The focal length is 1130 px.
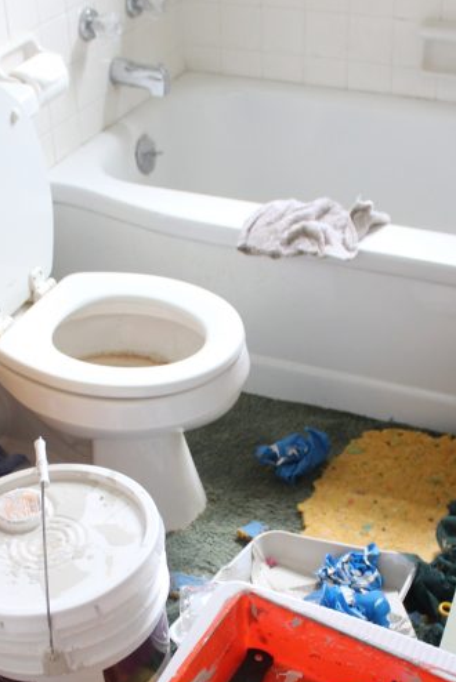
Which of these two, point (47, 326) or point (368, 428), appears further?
point (368, 428)

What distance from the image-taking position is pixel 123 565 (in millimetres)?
1563

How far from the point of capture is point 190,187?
10.3ft

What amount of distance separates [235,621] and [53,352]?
790 mm

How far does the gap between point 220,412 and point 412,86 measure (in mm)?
1312

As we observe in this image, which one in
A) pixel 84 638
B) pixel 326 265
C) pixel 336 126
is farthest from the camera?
pixel 336 126

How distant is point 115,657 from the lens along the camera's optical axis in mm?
1568

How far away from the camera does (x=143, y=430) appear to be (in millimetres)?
2010

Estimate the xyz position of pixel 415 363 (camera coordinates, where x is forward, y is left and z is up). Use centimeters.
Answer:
(248, -40, -5)

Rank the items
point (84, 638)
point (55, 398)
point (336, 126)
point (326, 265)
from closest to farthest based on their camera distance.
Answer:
point (84, 638), point (55, 398), point (326, 265), point (336, 126)

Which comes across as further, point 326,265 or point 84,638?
point 326,265

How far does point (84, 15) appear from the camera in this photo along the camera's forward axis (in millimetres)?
2705

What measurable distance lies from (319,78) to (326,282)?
883mm

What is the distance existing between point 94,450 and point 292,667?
2.76 ft

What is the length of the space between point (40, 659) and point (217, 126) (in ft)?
6.38

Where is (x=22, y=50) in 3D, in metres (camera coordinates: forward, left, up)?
(2.45, 0.43, 0.61)

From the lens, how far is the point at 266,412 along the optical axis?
2.60 meters

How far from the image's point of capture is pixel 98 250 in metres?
2.65

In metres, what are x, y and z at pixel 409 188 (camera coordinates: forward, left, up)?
(3.05, -0.47, 0.39)

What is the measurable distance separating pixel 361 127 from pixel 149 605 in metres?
1.77

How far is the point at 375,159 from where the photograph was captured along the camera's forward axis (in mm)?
3056

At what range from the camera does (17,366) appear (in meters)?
2.04

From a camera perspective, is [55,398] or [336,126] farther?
[336,126]
